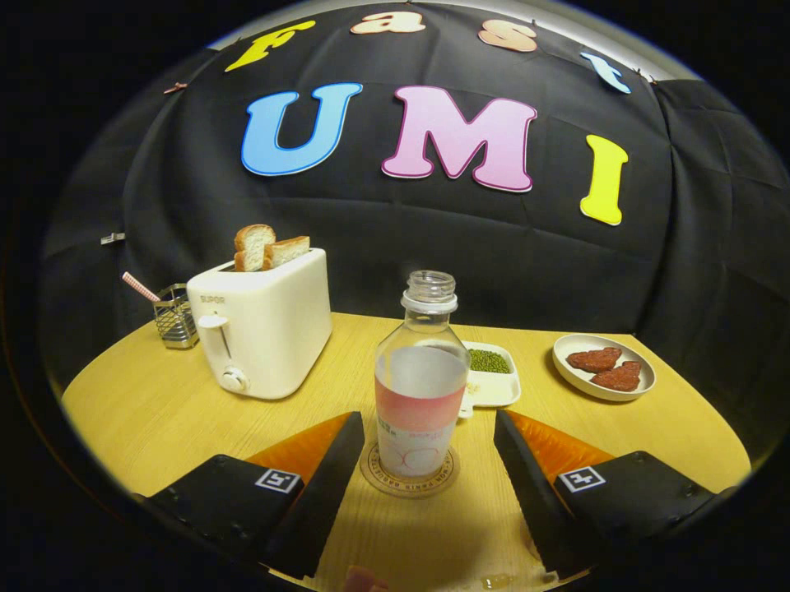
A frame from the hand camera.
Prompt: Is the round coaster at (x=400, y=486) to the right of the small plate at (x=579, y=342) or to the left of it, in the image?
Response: left

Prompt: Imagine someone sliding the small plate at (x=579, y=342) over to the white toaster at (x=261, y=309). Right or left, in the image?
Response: left

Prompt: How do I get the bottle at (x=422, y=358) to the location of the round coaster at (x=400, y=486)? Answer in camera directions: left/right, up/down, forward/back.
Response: left 0.9 in, down 5.7 in and forward 1.8 in

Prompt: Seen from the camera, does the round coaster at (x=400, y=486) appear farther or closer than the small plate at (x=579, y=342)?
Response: closer

